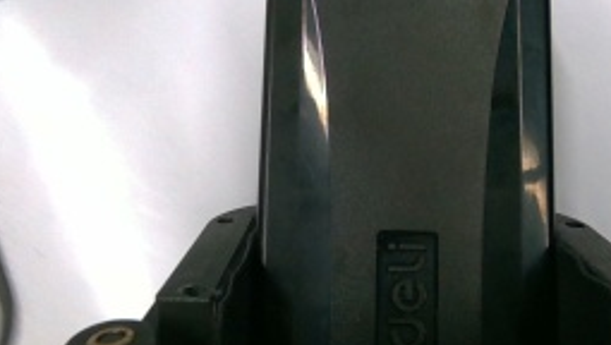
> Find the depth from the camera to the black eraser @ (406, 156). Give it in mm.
roughly 77 mm
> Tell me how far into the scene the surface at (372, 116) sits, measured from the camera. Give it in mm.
roughly 78 mm
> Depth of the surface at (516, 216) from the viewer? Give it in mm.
roughly 75 mm
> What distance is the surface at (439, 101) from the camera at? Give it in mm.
roughly 78 mm
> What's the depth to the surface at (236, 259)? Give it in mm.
roughly 73 mm
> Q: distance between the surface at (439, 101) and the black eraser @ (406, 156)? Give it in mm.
roughly 10 mm
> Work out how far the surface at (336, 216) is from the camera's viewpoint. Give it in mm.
roughly 76 mm
